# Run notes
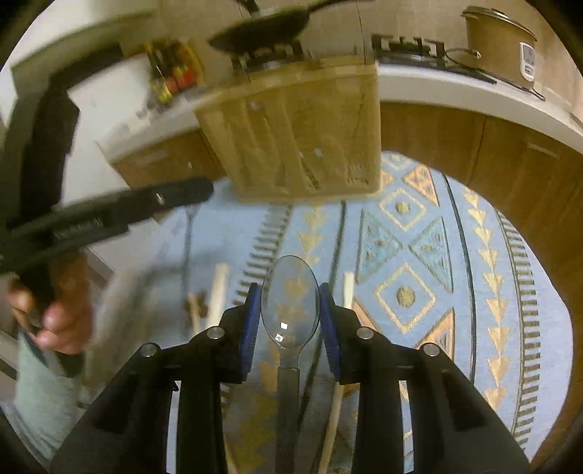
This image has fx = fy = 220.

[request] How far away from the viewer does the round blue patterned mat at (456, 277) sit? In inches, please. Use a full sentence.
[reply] The camera sees the round blue patterned mat at (456, 277) at a depth of 6.3 inches.
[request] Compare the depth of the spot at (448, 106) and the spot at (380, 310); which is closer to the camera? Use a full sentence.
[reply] Of the spot at (448, 106) and the spot at (380, 310), the camera is closer to the spot at (380, 310).
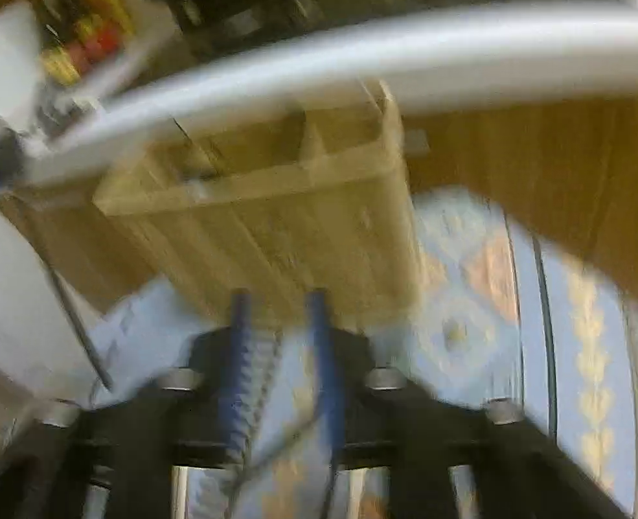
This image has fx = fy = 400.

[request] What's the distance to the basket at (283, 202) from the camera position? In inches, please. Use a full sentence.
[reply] The range from the camera to the basket at (283, 202) is 7.6 inches.
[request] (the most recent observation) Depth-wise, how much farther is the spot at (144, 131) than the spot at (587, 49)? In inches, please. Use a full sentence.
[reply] How much farther the spot at (144, 131) is than the spot at (587, 49) from the camera: 5.5 inches.
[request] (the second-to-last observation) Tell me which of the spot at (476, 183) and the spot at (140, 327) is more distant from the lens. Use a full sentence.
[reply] Between the spot at (476, 183) and the spot at (140, 327), the more distant from the lens is the spot at (476, 183).
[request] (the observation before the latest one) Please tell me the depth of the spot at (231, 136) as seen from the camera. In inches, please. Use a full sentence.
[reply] The camera sees the spot at (231, 136) at a depth of 8.2 inches.
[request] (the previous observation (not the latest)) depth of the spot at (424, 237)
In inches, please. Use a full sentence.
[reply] The spot at (424, 237) appears at a camera distance of 7.6 inches.
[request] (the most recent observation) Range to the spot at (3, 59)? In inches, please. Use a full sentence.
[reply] Seen from the camera, the spot at (3, 59) lies at a depth of 22.1 inches.
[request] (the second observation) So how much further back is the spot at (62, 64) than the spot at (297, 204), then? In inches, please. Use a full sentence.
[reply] Taking the spot at (297, 204) as the reference, the spot at (62, 64) is farther away by 17.2 inches.
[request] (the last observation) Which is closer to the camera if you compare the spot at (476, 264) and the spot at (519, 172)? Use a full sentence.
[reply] When the spot at (476, 264) and the spot at (519, 172) are compared by distance to the camera, the closer is the spot at (476, 264).
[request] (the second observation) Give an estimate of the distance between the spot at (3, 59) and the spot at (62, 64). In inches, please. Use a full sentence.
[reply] Going straight from the spot at (3, 59) to the spot at (62, 64) covers 5.7 inches.
